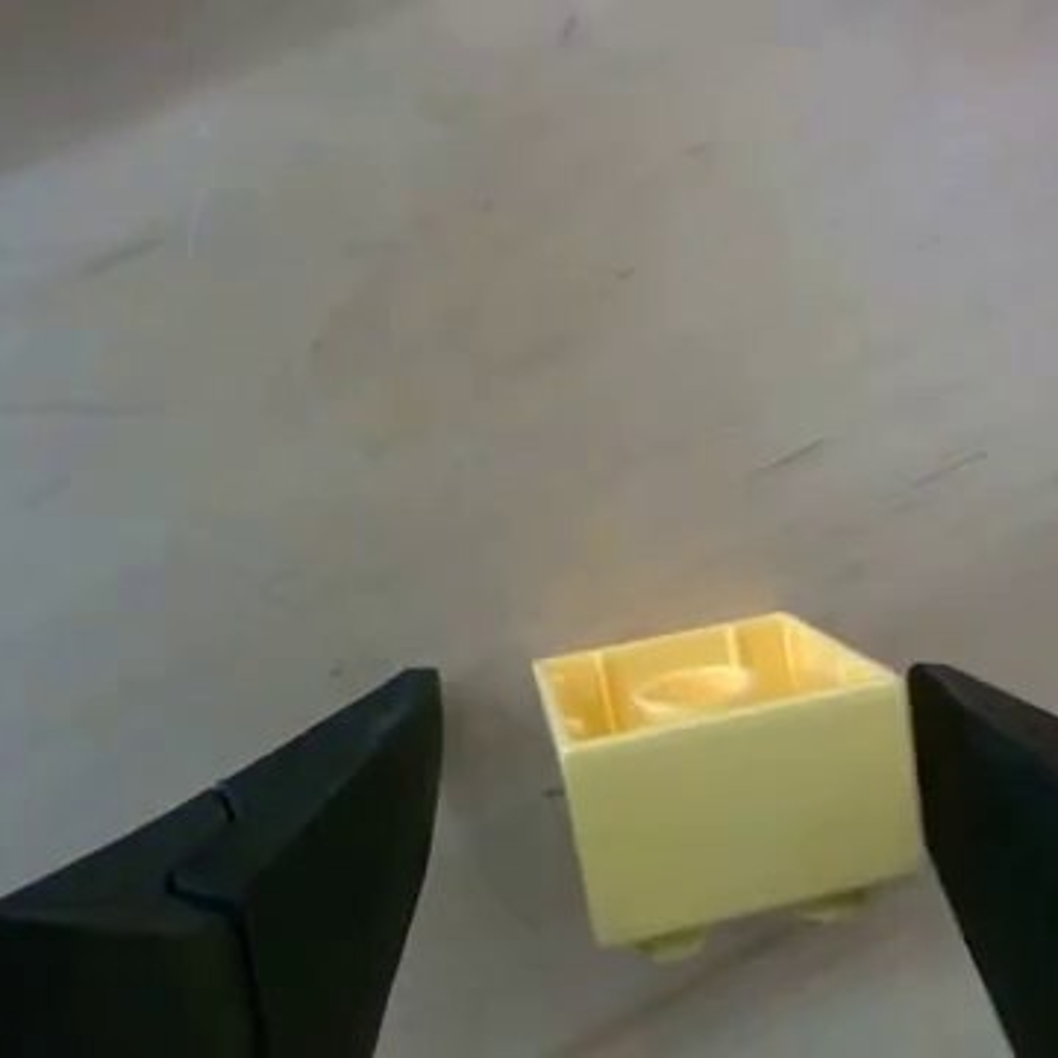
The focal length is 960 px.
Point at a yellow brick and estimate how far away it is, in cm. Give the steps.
Pixel: (733, 771)
Edge pixels: (572, 816), (913, 739)
Apparent span = √((913 - 572)² + (816 - 739)²) = 350 px
Real span ≈ 3.1 cm
Depth = focal length · real span / apparent span = 960 · 3.1 / 350 = 8.5 cm
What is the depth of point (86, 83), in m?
0.098
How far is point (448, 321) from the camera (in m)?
0.106
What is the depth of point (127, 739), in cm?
10.7
